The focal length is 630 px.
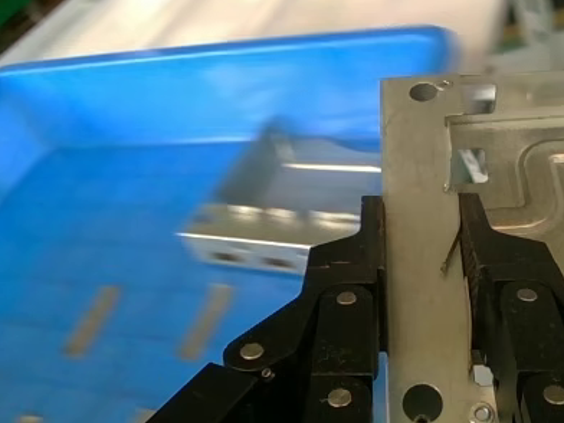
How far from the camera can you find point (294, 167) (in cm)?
40.1

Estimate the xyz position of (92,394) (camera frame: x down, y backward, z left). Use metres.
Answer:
(0.093, -0.337, 0.094)

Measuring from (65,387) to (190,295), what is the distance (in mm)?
78

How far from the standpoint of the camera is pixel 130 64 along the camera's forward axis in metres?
0.453

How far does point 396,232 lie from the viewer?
0.523ft

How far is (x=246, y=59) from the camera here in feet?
1.324

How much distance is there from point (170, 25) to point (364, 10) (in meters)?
0.242

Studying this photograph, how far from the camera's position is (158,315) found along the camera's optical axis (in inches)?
14.24

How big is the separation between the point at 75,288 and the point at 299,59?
196 mm

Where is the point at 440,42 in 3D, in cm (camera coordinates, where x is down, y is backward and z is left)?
(-9.4, -33.7, -8.8)

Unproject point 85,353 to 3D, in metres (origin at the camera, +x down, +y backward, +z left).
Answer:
(0.077, -0.361, 0.105)

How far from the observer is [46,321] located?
391 mm

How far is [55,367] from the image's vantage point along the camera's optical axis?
360 mm

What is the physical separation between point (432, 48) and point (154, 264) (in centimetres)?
20.8

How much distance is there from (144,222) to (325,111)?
0.140 metres

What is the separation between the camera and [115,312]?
37.6cm

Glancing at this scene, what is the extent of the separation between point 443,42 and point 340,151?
9.8 cm

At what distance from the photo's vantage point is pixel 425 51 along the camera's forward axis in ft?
1.117
